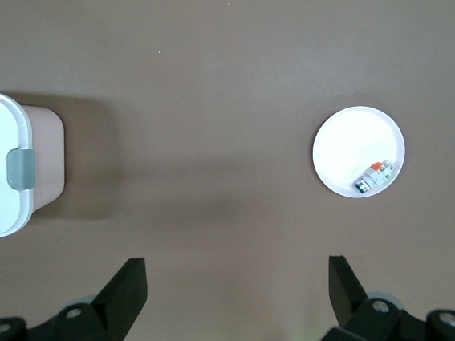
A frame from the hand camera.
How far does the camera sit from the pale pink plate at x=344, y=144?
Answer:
About 63.1 cm.
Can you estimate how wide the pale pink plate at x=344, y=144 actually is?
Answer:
About 18.7 cm.
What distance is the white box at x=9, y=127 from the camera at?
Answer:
About 48.0 cm.
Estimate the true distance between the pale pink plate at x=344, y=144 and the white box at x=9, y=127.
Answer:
About 58.5 cm.
